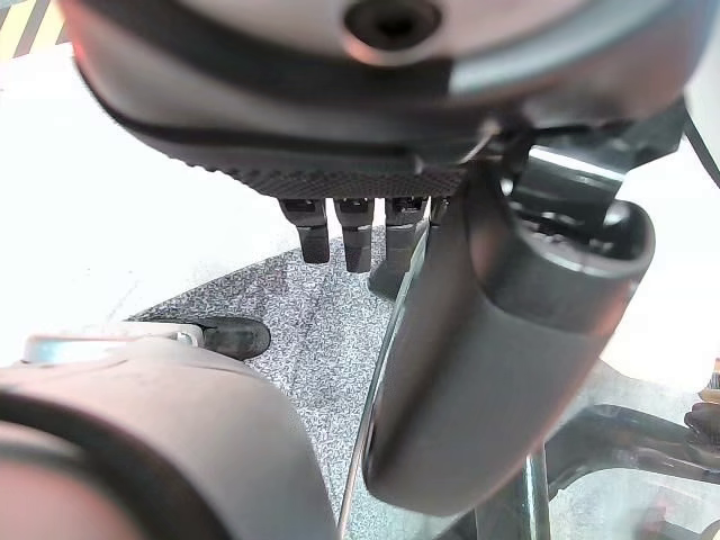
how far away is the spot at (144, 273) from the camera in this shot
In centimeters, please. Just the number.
52.5
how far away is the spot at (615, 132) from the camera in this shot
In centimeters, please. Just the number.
5.6
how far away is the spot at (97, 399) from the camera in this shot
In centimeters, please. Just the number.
9.5
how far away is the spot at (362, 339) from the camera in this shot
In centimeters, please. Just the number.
64.5
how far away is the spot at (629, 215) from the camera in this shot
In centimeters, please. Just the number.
6.2
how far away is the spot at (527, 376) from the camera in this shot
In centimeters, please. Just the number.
6.9
